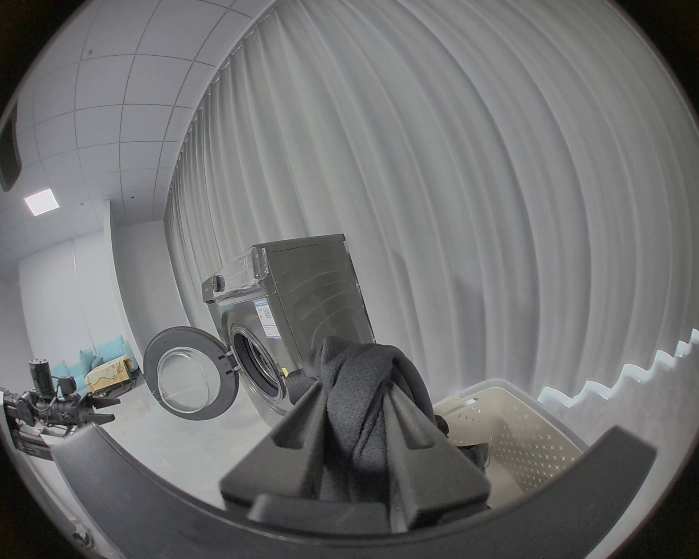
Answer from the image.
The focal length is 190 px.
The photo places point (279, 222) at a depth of 992 millimeters.
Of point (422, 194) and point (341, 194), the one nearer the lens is point (422, 194).
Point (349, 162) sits 702 millimeters from the camera.
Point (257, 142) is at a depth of 904 millimeters.
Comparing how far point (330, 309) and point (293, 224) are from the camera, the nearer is point (330, 309).
